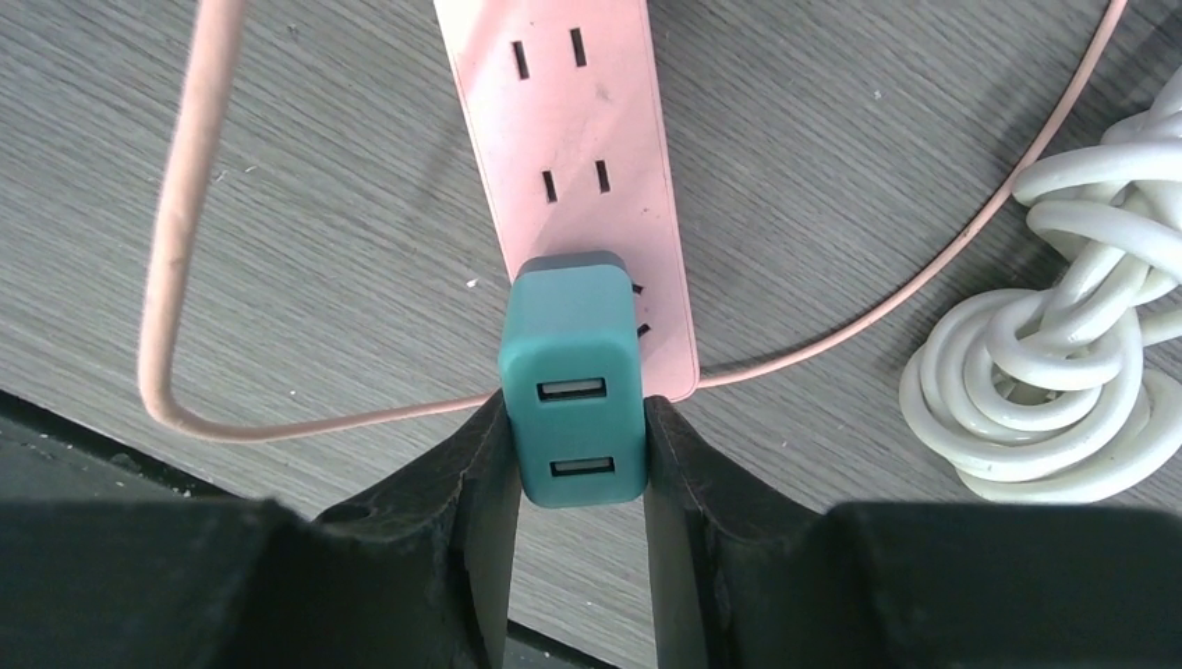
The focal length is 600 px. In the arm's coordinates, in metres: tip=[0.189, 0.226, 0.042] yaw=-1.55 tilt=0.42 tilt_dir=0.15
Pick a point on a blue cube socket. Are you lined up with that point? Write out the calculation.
Blue cube socket: at (568, 361)
Going straight down, the gripper lands at: (581, 404)
Offset right in the picture ≈ 0.000 m
Offset up in the picture ≈ 0.026 m
Picture right, in the arm's axes = (cos(yaw), sin(yaw)) = (cos(-1.55), sin(-1.55)) = (0.021, -1.000)
Picture up, in the arm's axes = (-sin(yaw), cos(yaw)) = (1.000, 0.021)
Move = offset right * picture right + offset up * picture up = 0.000 * (0.021, -1.000) + 0.026 * (1.000, 0.021) = (0.026, 0.001) m
Target = tip + move = (0.189, 0.226) + (0.026, 0.001) = (0.215, 0.227) m
Distance to move = sqrt(0.026^2 + 0.001^2) = 0.026 m
Lined up (within 0.02 m)? 0.026 >= 0.02, so no
